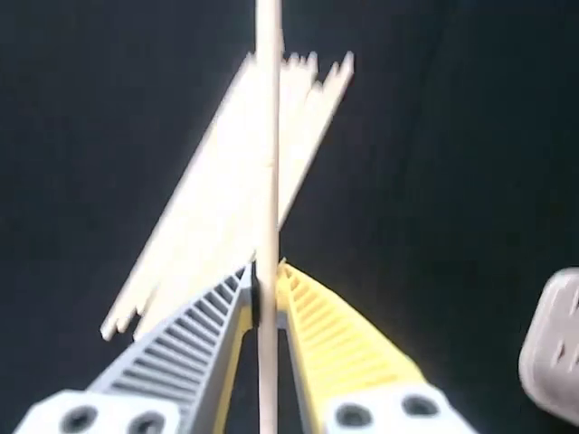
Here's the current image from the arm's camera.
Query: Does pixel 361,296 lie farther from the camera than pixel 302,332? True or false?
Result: true
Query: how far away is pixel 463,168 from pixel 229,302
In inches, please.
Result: The distance is about 7.5 inches.
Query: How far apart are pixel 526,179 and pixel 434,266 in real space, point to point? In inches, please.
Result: Around 3.0 inches, point to point.
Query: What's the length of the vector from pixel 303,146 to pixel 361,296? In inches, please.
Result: About 3.9 inches, straight-line.
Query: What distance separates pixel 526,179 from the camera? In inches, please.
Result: I'd say 9.6 inches.
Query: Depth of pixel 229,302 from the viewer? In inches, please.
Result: Pixel 229,302 sits about 4.6 inches away.
